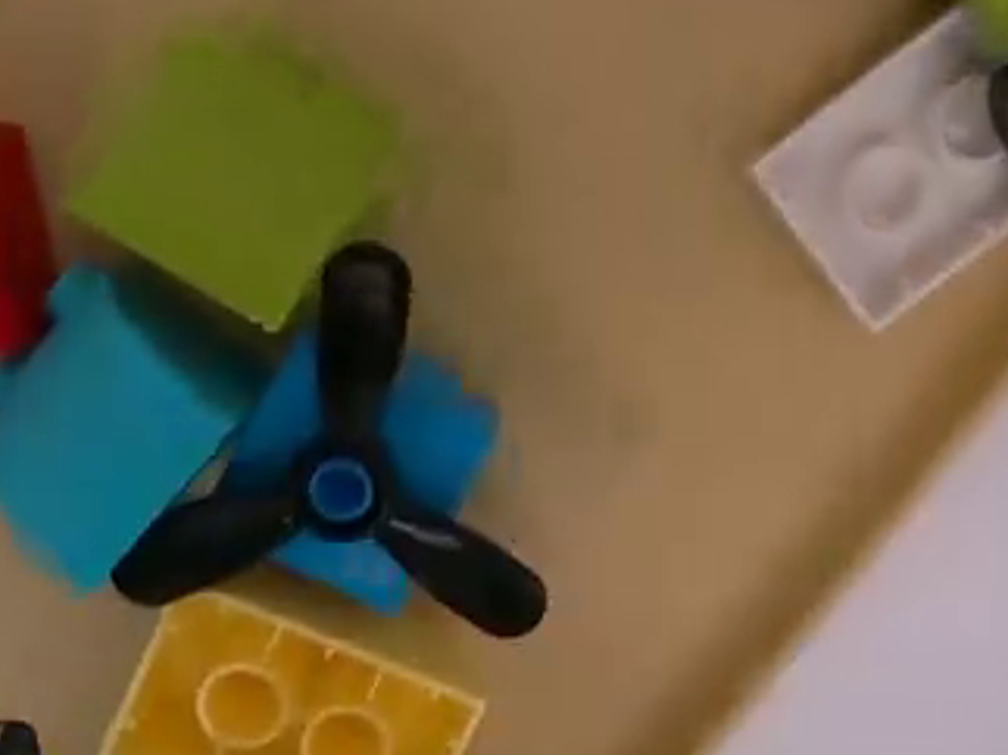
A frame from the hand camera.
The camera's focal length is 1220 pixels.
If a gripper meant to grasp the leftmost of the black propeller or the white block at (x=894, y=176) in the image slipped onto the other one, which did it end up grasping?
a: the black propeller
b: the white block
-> b
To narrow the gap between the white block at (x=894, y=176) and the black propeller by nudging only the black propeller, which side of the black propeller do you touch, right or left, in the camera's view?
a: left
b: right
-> a
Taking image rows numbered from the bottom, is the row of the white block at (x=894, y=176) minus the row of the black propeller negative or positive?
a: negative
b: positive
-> b
